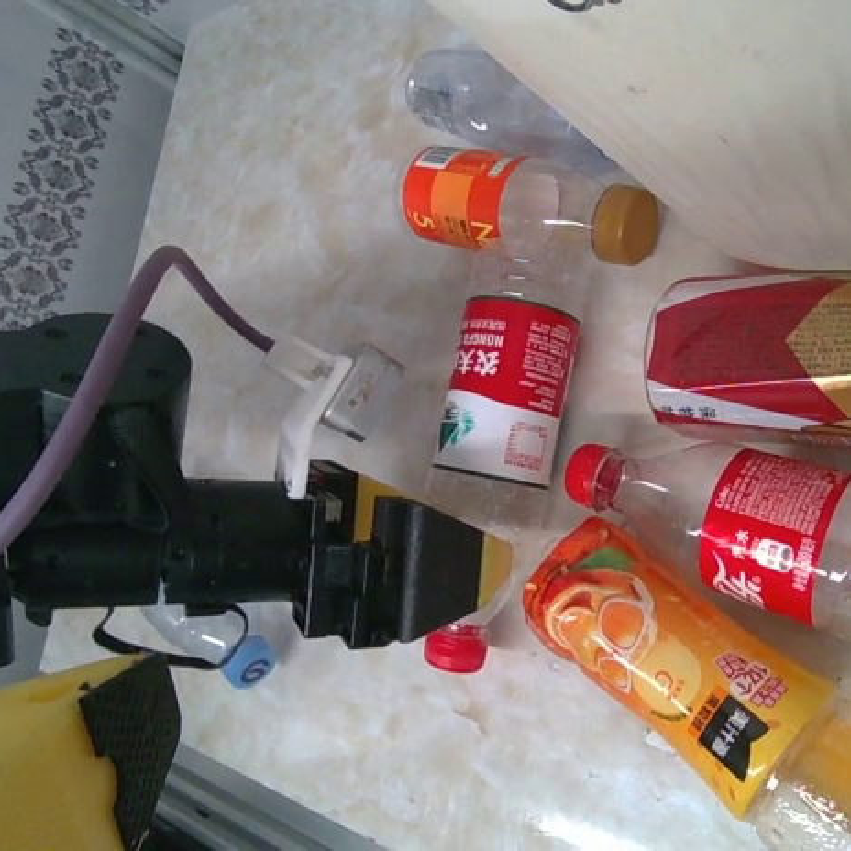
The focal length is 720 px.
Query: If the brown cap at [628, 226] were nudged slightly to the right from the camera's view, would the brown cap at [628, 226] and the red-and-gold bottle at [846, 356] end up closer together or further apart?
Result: Closer together.
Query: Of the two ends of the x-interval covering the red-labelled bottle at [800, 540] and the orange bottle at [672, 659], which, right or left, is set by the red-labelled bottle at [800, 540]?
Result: Right.
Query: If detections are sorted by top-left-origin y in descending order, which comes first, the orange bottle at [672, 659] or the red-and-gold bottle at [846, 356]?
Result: The orange bottle.
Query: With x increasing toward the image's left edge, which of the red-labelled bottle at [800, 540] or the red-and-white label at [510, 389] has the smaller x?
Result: The red-labelled bottle.
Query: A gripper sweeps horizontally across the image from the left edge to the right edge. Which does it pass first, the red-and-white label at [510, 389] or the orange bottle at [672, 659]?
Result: The red-and-white label.
